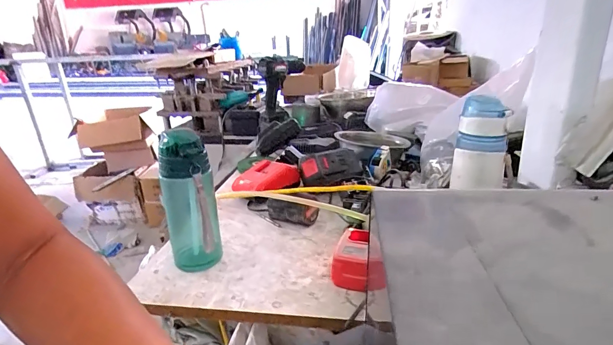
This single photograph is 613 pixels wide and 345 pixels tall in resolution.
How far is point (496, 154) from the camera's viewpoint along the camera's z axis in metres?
0.487

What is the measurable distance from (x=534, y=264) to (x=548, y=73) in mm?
577

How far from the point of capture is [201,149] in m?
0.455

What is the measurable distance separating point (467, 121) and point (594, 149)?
184 millimetres

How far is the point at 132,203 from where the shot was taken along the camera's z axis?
2226 millimetres

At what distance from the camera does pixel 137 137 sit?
2.291 m

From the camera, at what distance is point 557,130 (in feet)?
2.017

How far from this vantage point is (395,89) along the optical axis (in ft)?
3.607

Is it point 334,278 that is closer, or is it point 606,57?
point 334,278

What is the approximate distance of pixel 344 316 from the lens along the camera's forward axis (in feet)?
1.311

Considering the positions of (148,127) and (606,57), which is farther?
(148,127)

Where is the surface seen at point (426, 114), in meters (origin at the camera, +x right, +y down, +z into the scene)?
(0.340, -0.164, 0.988)

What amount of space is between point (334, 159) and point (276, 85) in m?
0.485

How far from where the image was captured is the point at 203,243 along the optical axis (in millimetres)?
487

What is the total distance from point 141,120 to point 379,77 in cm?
158.1

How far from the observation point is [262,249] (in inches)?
21.29

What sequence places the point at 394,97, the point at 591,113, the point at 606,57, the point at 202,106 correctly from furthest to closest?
the point at 202,106 → the point at 394,97 → the point at 606,57 → the point at 591,113

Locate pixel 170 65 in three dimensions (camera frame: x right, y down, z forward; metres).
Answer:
(-0.634, -0.499, 1.621)

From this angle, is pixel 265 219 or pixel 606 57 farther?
pixel 606 57

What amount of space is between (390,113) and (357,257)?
689 mm

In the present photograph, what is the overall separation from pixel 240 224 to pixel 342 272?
244 millimetres

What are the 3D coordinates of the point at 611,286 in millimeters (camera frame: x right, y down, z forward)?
(127, 47, 145)

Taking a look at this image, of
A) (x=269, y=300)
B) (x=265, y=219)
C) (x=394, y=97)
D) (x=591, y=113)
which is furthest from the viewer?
(x=394, y=97)
